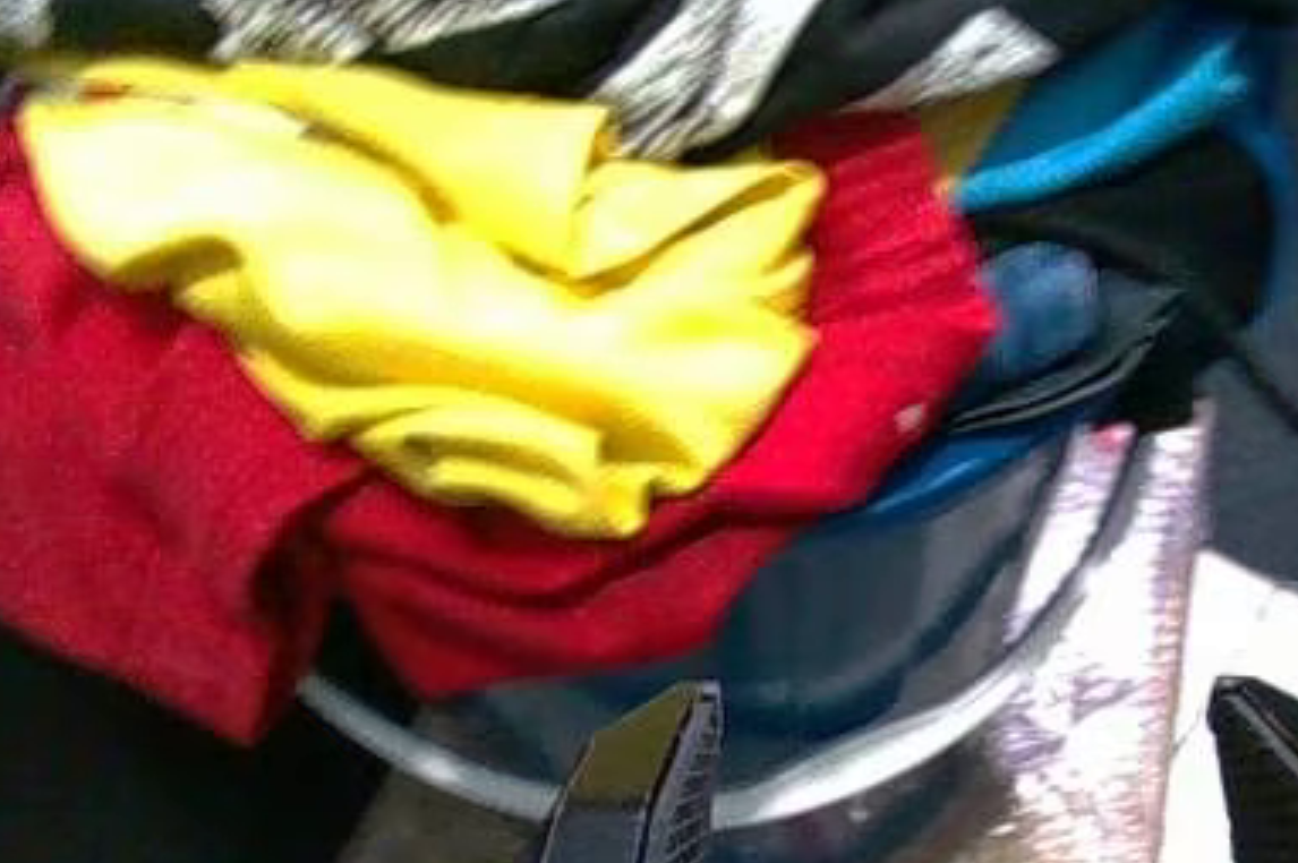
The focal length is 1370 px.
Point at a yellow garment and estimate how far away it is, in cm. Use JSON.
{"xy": [535, 321], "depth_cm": 26.6}
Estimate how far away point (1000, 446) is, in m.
0.327
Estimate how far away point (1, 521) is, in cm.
31.4
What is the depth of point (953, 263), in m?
0.287
